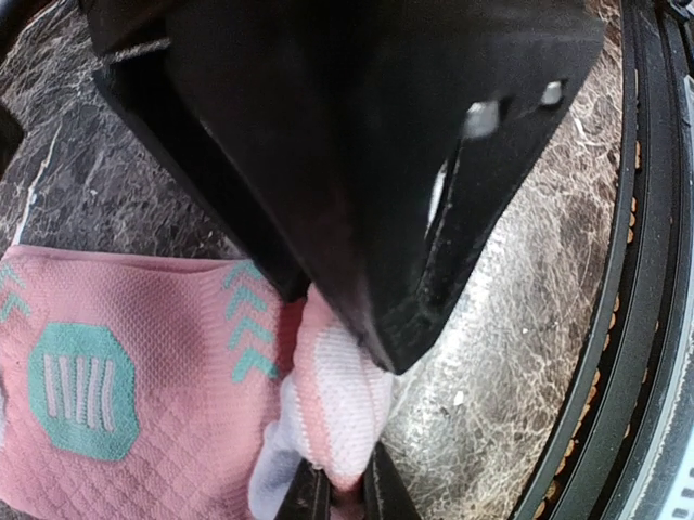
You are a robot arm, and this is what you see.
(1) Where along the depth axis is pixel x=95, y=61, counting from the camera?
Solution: About 0.140 m.
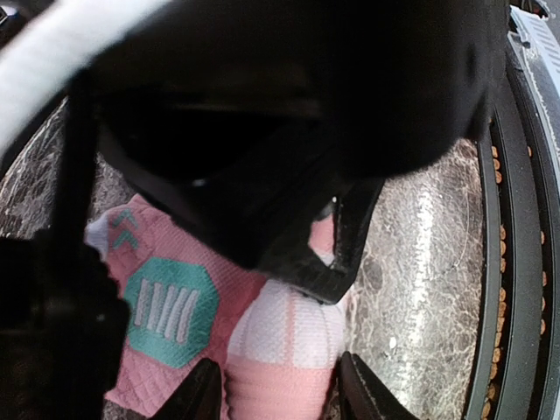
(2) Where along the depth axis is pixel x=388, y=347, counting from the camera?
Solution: About 0.114 m.
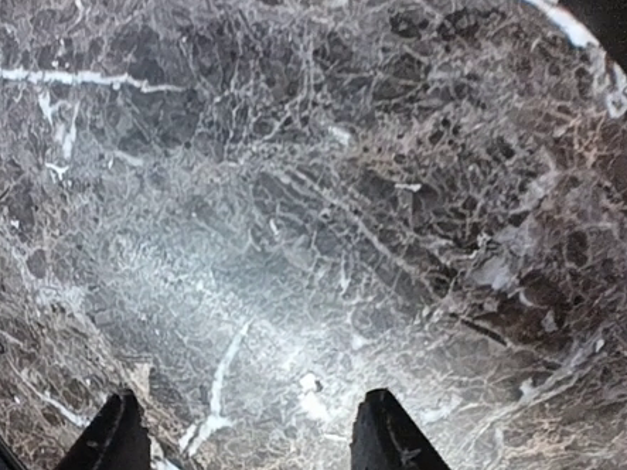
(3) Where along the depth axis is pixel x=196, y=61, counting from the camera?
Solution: About 0.183 m.
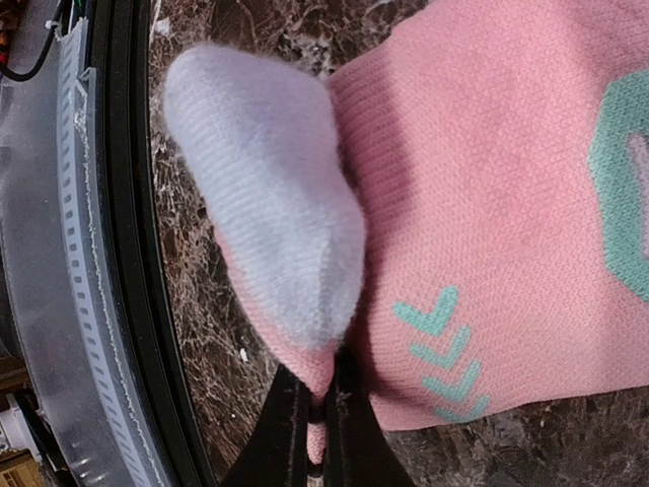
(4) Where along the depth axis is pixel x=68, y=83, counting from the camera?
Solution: About 0.183 m.
